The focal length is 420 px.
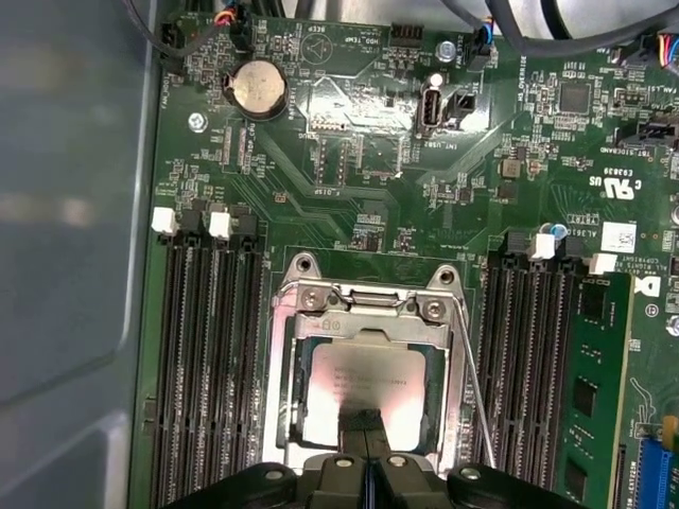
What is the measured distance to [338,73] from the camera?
0.539ft

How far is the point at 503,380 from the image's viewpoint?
16.2 cm

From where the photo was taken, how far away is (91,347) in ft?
0.45

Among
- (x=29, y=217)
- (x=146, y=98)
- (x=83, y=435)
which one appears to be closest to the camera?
(x=29, y=217)

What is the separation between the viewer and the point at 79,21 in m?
0.12

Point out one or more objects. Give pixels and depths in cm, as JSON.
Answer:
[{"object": "triangle sign", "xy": [315, 48], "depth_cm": 16.4}, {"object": "cpu", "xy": [366, 375], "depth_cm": 15.7}, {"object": "pale tag", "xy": [617, 237], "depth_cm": 16.4}, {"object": "green motherboard", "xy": [350, 203], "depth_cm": 16.5}, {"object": "short caption", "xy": [440, 144], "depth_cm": 16.4}]

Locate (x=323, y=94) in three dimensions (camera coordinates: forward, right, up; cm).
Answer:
(16.4, -0.6, 6.4)

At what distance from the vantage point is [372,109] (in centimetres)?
16.4

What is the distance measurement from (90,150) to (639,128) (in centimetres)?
19.2

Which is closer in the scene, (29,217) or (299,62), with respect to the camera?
(29,217)

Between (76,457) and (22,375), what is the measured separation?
0.150ft

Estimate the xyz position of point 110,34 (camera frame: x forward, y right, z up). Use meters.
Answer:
(0.134, -0.073, 0.073)

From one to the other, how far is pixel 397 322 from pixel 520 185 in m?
0.07

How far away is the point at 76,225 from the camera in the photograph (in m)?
0.13

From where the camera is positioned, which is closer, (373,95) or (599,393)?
(599,393)

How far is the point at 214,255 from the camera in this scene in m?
0.16

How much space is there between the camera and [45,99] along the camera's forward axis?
10.9 cm

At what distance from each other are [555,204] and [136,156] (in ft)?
0.53
